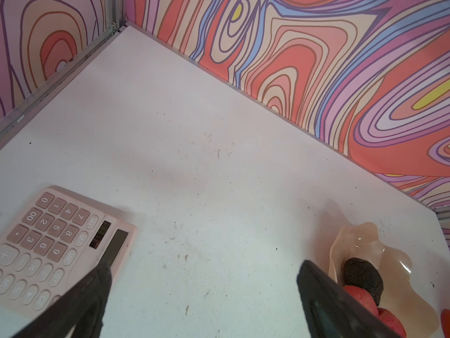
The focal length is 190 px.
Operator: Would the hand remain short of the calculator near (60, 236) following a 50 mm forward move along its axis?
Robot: yep
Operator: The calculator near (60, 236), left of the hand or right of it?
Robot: left
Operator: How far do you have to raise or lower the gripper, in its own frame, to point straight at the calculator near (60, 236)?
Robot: 94 mm down
